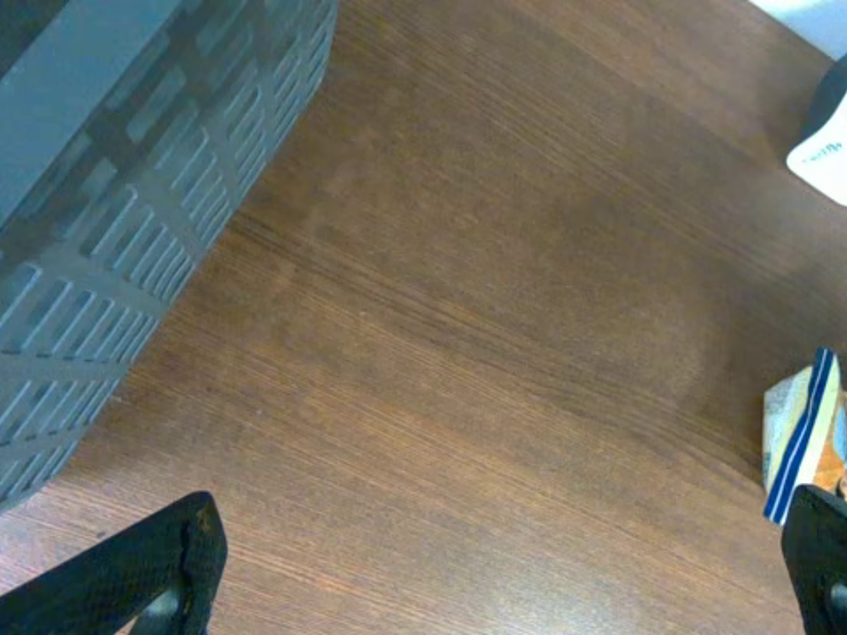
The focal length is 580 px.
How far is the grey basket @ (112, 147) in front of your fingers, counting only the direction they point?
Approx. 9.7 centimeters.
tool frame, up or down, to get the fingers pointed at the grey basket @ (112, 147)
You'd move up.
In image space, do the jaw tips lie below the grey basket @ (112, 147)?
Yes.
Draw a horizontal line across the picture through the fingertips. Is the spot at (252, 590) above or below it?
The spot at (252, 590) appears below the fingertips in the picture.
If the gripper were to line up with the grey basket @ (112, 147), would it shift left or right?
Looks like left.
